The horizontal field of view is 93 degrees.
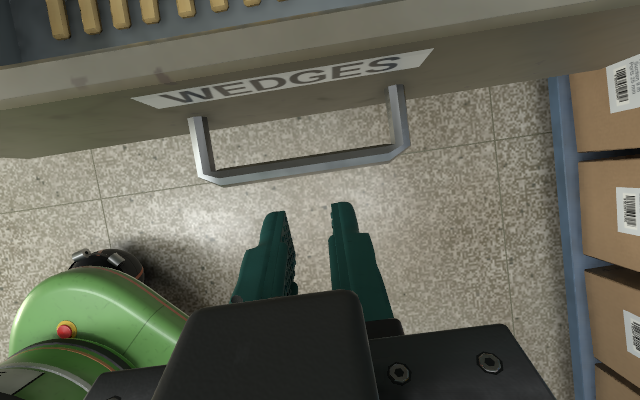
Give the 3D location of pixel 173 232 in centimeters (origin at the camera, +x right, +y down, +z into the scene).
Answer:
(-45.4, 10.1, 95.2)

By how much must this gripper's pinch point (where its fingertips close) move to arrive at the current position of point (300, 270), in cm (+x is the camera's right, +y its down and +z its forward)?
(-5.6, 20.2, 79.0)

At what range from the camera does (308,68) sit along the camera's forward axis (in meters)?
0.129

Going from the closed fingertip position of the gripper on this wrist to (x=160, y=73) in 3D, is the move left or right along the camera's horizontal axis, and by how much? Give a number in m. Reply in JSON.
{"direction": "left", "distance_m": 0.058}

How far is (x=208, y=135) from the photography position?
0.614 feet

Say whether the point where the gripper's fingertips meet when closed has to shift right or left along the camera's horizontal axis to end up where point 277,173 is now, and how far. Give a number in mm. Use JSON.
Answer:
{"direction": "left", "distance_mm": 22}

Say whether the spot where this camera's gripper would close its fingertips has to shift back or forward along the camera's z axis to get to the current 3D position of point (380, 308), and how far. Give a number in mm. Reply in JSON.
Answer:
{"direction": "back", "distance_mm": 69}

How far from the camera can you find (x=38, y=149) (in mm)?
208

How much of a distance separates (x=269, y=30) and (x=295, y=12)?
11.8cm

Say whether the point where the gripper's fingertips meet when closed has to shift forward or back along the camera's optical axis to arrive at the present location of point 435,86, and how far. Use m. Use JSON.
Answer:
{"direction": "forward", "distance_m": 0.037}

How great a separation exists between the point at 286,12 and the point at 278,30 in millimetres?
119

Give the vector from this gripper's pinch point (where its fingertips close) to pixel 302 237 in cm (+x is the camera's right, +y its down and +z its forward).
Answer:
(-5.0, 9.9, 78.1)

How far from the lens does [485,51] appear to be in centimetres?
14.1

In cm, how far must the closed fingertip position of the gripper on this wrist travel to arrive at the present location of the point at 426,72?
10.1

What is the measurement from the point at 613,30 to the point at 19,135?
0.299m

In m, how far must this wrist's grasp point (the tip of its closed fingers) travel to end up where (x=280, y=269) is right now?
0.047

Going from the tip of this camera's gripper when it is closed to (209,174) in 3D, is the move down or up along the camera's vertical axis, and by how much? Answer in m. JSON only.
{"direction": "up", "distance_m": 0.031}

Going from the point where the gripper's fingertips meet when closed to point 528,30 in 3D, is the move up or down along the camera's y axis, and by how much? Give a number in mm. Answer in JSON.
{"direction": "up", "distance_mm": 83}

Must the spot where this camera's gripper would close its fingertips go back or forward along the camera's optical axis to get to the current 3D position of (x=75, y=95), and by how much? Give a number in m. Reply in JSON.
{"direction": "back", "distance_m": 0.034}

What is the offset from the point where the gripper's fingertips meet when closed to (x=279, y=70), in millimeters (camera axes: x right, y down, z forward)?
(-13, -69, -31)
